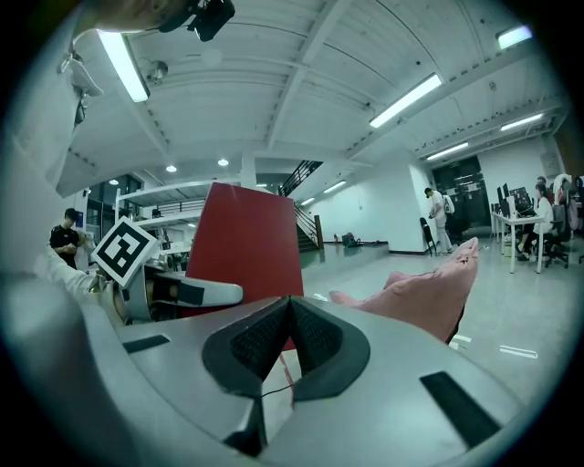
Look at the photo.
Query: closest to cam between the spot at pixel column 399, row 140 and the spot at pixel column 373, row 203?
Result: the spot at pixel column 399, row 140
Query: Of the spot at pixel column 338, row 175 and the spot at pixel column 394, row 252, which one is farther from the camera?
Result: the spot at pixel column 338, row 175
Query: The spot at pixel column 306, row 256 nearer to the lens than the spot at pixel column 265, row 142?
Result: no
